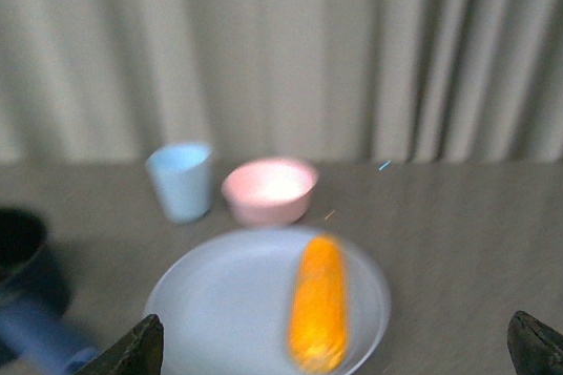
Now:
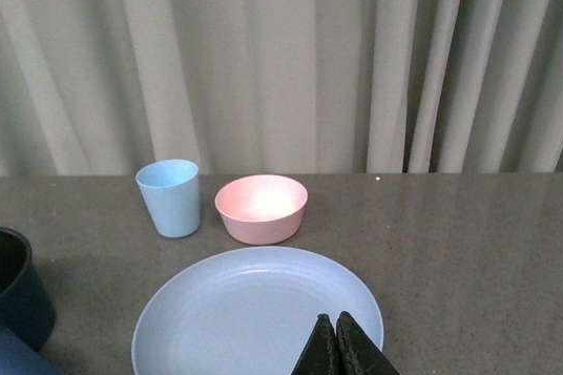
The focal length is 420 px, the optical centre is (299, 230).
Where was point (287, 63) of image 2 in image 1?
[296, 50]
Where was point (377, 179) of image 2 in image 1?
[384, 166]
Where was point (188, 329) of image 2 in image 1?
[198, 304]
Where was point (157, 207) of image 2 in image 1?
[168, 190]
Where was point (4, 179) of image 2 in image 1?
[21, 162]
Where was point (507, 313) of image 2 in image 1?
[509, 294]
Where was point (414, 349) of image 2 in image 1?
[416, 326]
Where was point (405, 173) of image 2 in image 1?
[411, 161]
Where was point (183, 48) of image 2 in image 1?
[194, 36]
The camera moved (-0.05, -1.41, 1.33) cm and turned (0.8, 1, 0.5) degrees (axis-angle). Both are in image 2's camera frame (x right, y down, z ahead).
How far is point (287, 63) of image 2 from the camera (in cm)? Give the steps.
Match in image 1: (296, 50)
Lens distortion: small
Without the rotation = (296, 50) rotated by (-0.8, -1, -0.5) degrees = (287, 57)
Parallax in y = 57 - 63 = -6 px, too small to triangulate
Depth ~ 59.3 cm
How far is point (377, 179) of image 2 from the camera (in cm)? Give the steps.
Match in image 1: (384, 166)
Lens distortion: small
Without the rotation = (384, 166) rotated by (-0.8, -1, -0.5) degrees = (376, 171)
Parallax in y = 171 - 179 = -8 px, too small to triangulate
Depth ~ 68.3 cm
